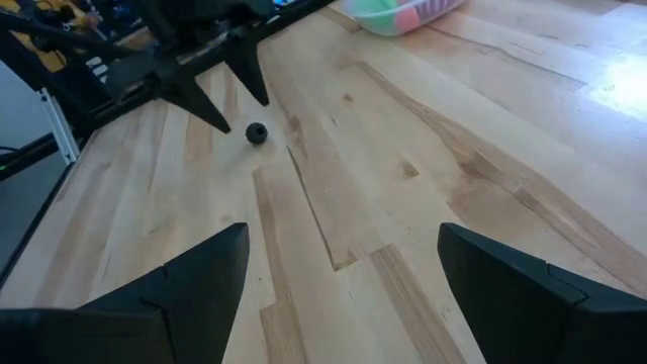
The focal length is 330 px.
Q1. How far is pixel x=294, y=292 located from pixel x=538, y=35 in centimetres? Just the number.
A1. 33.0

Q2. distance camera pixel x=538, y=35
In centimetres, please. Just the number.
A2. 31.7

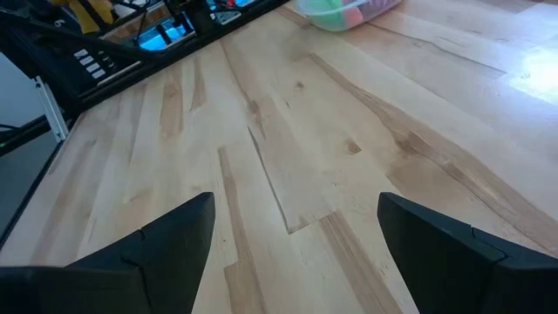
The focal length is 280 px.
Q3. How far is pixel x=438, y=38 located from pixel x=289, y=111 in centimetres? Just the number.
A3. 19.2

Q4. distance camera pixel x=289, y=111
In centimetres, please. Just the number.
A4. 34.1

